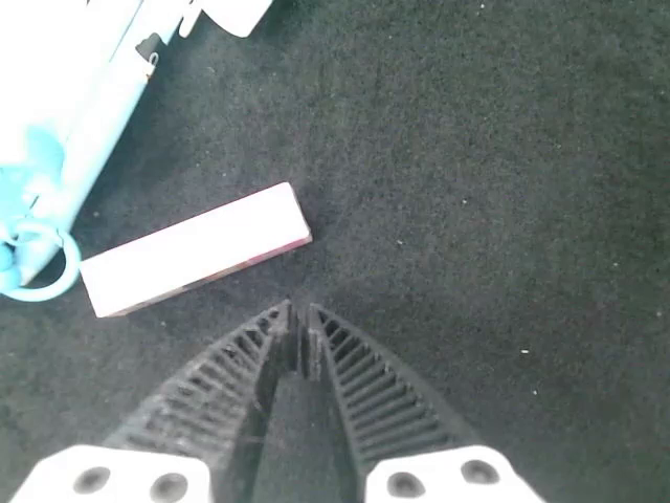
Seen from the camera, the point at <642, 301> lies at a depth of 17 centimeters.
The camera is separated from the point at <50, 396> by 17 centimeters.
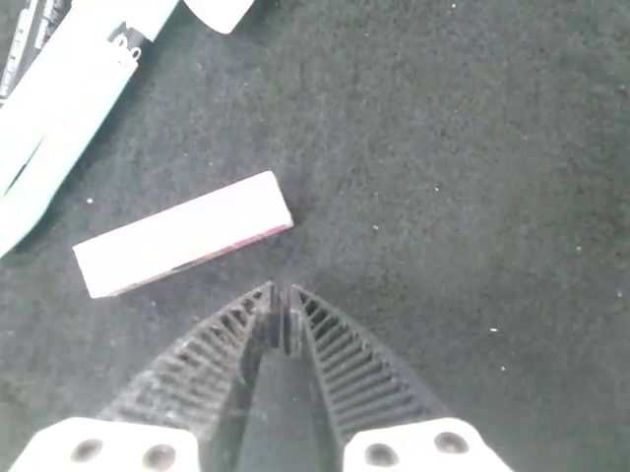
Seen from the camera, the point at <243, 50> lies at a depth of 18 centimeters.
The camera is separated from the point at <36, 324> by 17 centimeters.
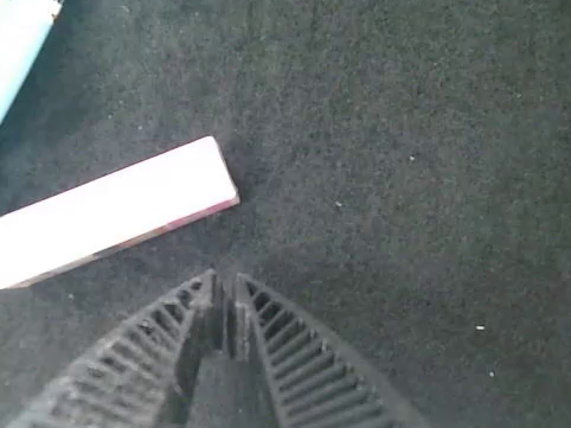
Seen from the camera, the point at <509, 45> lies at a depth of 17 centimeters.
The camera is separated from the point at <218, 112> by 17 centimeters.
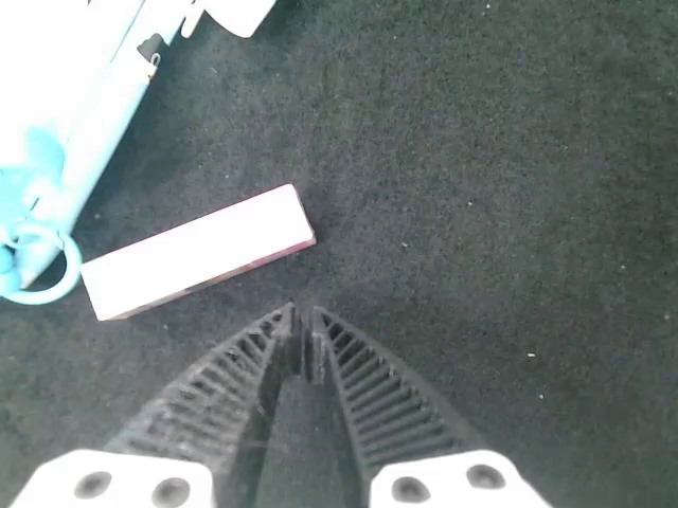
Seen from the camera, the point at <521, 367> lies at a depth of 17 centimeters.
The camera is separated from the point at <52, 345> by 17 centimeters.
